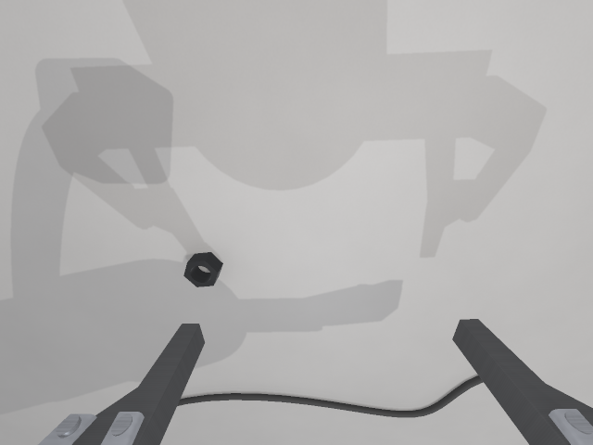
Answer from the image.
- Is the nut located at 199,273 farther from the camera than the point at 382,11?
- yep
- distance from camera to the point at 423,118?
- 3.4 in
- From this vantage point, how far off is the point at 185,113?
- 3.4 in
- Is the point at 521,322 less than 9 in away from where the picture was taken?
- yep
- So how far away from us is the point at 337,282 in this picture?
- 4.8 in
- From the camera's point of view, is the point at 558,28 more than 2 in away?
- yep
